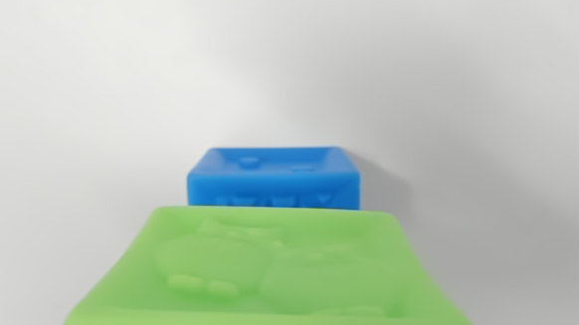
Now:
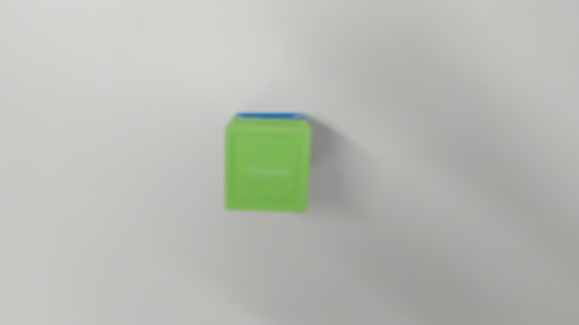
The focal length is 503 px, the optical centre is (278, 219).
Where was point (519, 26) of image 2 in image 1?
out of view
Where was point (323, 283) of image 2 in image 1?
out of view
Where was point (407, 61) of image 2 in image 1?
[568, 39]
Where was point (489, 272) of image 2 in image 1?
out of view
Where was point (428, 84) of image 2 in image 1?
out of view
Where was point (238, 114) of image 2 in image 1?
[213, 152]
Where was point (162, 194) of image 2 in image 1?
[68, 304]
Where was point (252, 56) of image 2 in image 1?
[240, 30]
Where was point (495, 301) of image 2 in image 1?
out of view
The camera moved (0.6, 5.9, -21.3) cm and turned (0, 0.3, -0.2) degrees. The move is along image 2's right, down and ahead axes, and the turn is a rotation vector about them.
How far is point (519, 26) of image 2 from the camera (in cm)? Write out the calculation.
In image 1: out of view, so can't triangulate
Depth ~ 39.9 cm
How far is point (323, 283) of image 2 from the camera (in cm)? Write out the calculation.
In image 1: out of view, so can't triangulate
Depth ~ 46.0 cm
